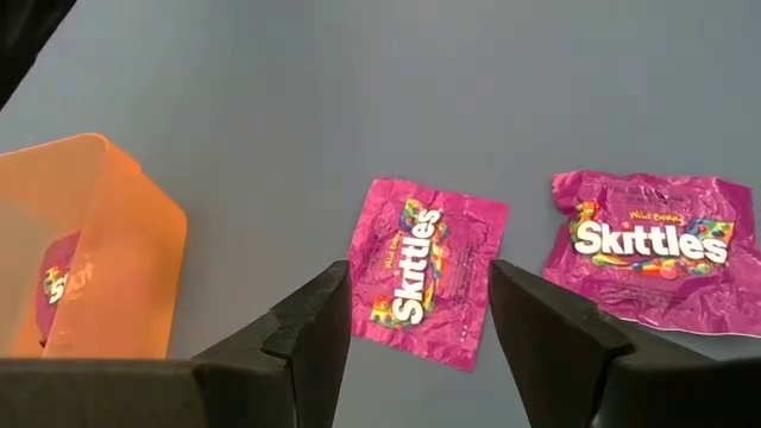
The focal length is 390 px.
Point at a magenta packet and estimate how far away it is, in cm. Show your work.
Pixel: (426, 239)
Edges: (402, 348), (438, 191)
Size in the image = √((438 − 402)² + (348 − 191)²) = 161 px
Real size ≈ 8.1 cm
Depth = focal length × real size / size in the image = 390 × 8.1 / 161 = 19.6 cm
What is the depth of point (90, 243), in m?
0.162
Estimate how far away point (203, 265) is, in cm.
21.9
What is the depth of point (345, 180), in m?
0.222
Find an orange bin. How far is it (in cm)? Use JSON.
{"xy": [75, 186], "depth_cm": 21.7}
